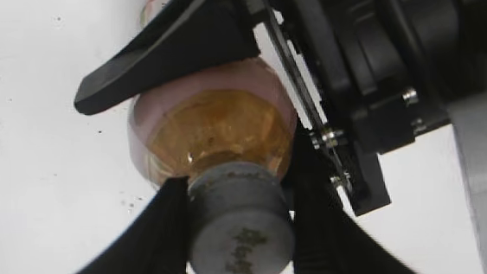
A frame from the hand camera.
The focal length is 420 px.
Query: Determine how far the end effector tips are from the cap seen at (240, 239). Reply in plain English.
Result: The cap seen at (240, 239) is located 18 mm from the end effector's fingertips.
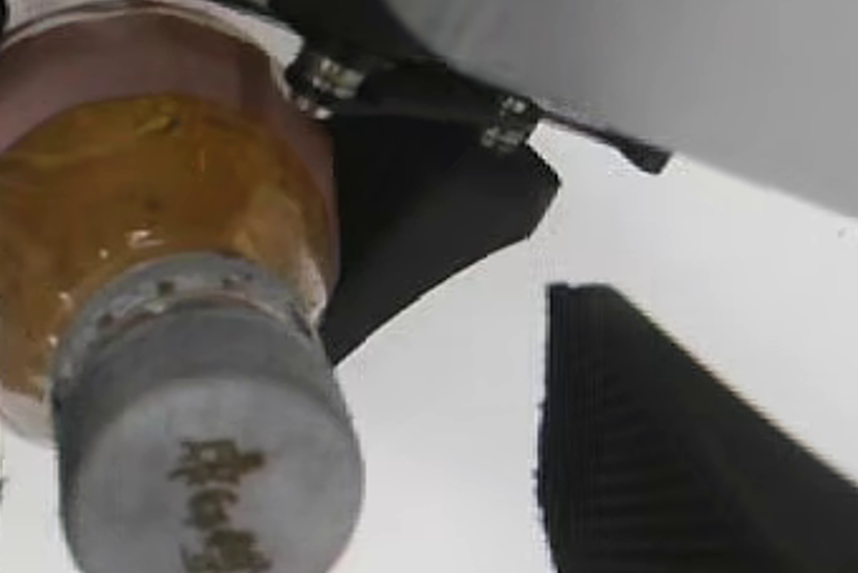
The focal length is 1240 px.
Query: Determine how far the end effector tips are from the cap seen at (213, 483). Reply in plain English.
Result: The cap seen at (213, 483) is located 11 mm from the end effector's fingertips.
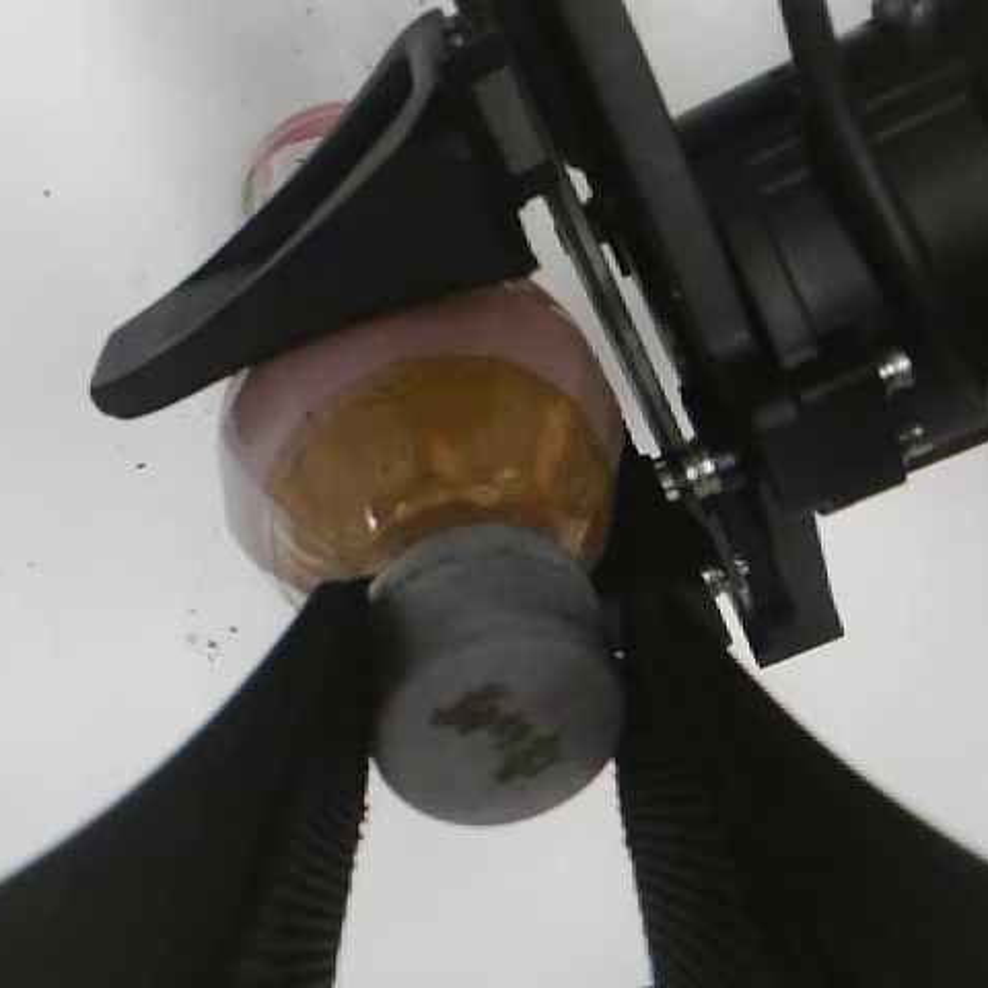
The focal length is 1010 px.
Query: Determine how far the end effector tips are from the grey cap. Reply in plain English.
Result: The grey cap is located 20 mm from the end effector's fingertips.
